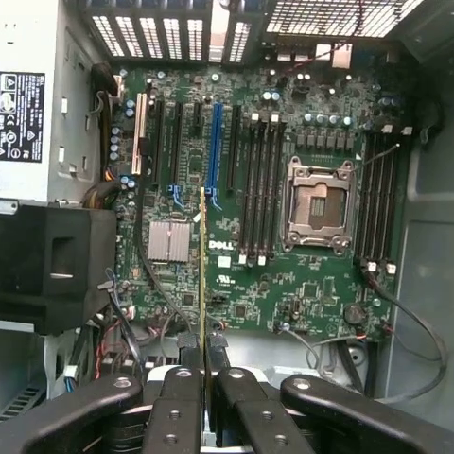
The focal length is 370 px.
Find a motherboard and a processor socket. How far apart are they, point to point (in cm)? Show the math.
Motherboard: pixel (295, 153), depth: about 40.1 cm
Processor socket: pixel (319, 194), depth: about 39.9 cm
Offset across the image: about 5.1 cm
Depth offset = 40.1 - 39.9 = 0.2 cm
Total distance = sqrt(offset across the image^2 + depth offset^2) = sqrt(5.1^2 + 0.2^2) = 5.1 cm
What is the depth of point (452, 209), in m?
0.325
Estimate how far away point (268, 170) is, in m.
0.402
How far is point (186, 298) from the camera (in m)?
0.418
